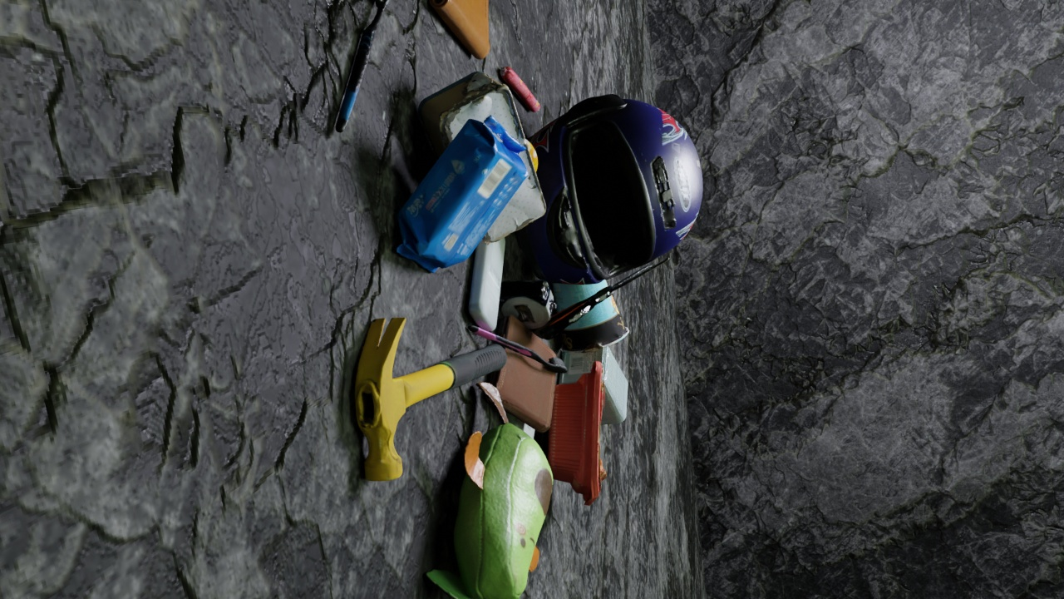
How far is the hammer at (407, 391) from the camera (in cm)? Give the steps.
Edge pixels: (395, 317), (395, 479)
True span parallel to the image plane: about 15.7 cm
Apparent span = 479 - 317 = 162 px
Focal length: about 760 px
Depth = focal length * true span / apparent span = 760 * 15.7 / 162 = 73.7 cm
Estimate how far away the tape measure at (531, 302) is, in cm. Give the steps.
Edge pixels: (500, 305), (556, 305)
True span parallel to the image plane: about 7.0 cm
Apparent span = 556 - 500 = 56 px
Depth = focal length * true span / apparent span = 760 * 7.0 / 56 = 95.0 cm
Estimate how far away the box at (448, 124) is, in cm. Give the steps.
Edge pixels: (453, 83), (529, 223)
True span parallel to the image plane: about 16.9 cm
Apparent span = sqrt((529 - 453)^2 + (223 - 83)^2) = 159 px
Depth = focal length * true span / apparent span = 760 * 16.9 / 159 = 80.8 cm
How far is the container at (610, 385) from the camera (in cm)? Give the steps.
Edge pixels: (605, 346), (605, 424)
True span parallel to the image plane: about 12.6 cm
Apparent span = 424 - 346 = 78 px
Depth = focal length * true span / apparent span = 760 * 12.6 / 78 = 122.8 cm
